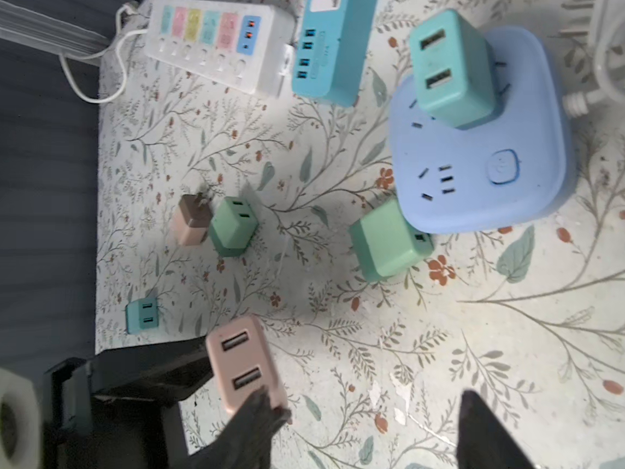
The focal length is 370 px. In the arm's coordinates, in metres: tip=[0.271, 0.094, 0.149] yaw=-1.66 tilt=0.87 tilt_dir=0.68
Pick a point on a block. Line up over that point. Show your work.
Block: at (483, 165)
Where the gripper would land: (523, 320)
Gap right in the picture ~ -0.007 m
Gap up in the picture ~ 0.079 m
Picture right, in the arm's axes = (cos(yaw), sin(yaw)) = (cos(-1.66), sin(-1.66)) = (-0.089, -0.996)
Picture up, in the arm's axes = (-sin(yaw), cos(yaw)) = (0.996, -0.089)
Move = gap right * picture right + gap up * picture up = -0.007 * (-0.089, -0.996) + 0.079 * (0.996, -0.089) = (0.079, 0.000) m
New position = tip + move = (0.271, 0.094) + (0.079, 0.000) = (0.350, 0.094) m
Distance to move = sqrt(0.079**2 + 0.000**2) = 0.079 m
Already lined up (within 0.02 m)? 0.079 >= 0.02, so no
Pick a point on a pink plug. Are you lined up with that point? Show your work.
Pink plug: at (245, 369)
Where the gripper would land: (523, 320)
Gap right in the picture ~ -0.091 m
Gap up in the picture ~ -0.014 m
Picture right, in the arm's axes = (cos(yaw), sin(yaw)) = (cos(-1.66), sin(-1.66)) = (-0.089, -0.996)
Picture up, in the arm's axes = (-sin(yaw), cos(yaw)) = (0.996, -0.089)
Move = gap right * picture right + gap up * picture up = -0.091 * (-0.089, -0.996) + (-0.014) * (0.996, -0.089) = (-0.006, 0.092) m
New position = tip + move = (0.271, 0.094) + (-0.006, 0.092) = (0.265, 0.186) m
Distance to move = sqrt((-0.006)**2 + 0.092**2) = 0.092 m
Lined up (within 0.02 m)? 0.092 >= 0.02, so no
